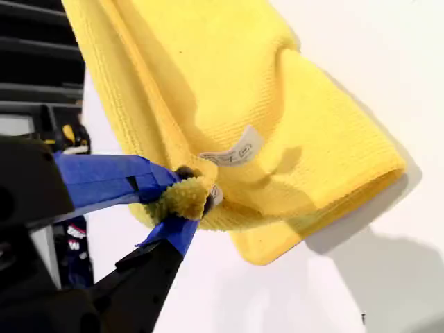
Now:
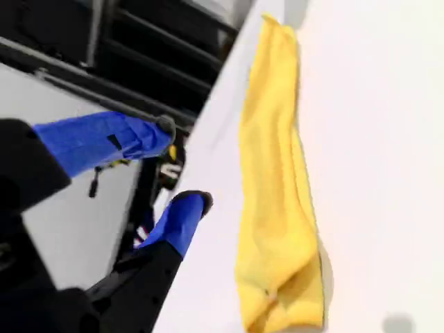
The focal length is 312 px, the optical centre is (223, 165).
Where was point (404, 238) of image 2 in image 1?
[413, 112]
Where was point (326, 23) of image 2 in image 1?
out of view
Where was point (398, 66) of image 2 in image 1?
out of view
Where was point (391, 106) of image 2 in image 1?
out of view
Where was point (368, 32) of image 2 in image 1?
out of view
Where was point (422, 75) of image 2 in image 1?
out of view
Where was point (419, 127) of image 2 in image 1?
out of view
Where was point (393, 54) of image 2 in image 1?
out of view
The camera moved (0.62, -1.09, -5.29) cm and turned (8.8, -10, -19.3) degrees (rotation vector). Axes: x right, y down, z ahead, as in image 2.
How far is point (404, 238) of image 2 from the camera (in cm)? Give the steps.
In image 1: (413, 112)
Lens distortion: small
Corrected for the turn = (413, 112) rotated by (-8.8, 10, 19.3) degrees = (497, 240)
Disparity in x = 497 − 404 = 93 px
Pixels from centre = 497 − 223 = 274 px
Depth = (focal length × move right − pixels from centre × move ahead) / disparity = (312 × 0.62 − 274 × (-5.29)) / 93 = (193.44 − (-1449.46)) / 93 = 1642.9 / 93 = 17.7 cm
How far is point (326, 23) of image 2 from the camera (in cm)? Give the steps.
In image 1: out of view, so can't triangulate
Depth ≈ 30.1 cm
